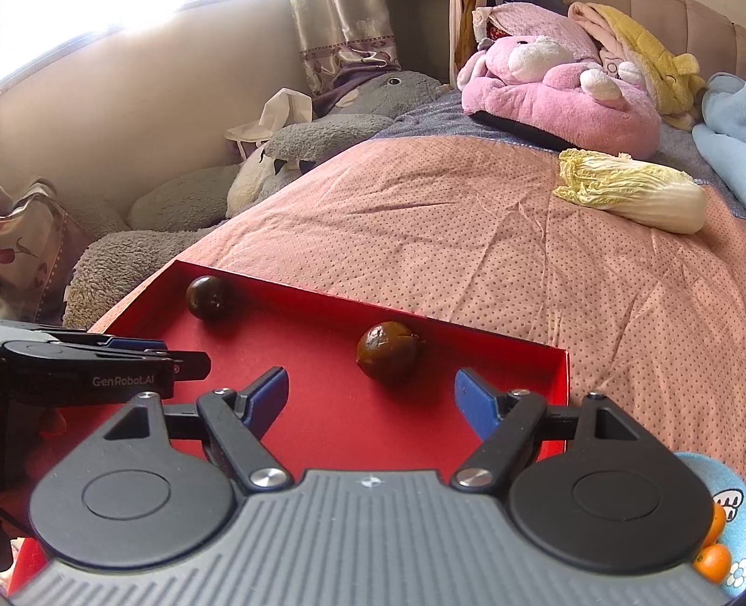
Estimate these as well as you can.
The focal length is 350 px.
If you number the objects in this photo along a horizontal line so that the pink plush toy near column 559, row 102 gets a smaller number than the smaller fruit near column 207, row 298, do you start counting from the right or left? right
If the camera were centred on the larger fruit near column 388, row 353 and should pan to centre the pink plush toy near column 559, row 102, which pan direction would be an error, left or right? left
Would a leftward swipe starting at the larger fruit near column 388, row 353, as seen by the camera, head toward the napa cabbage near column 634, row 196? no
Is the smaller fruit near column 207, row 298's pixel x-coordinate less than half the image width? yes
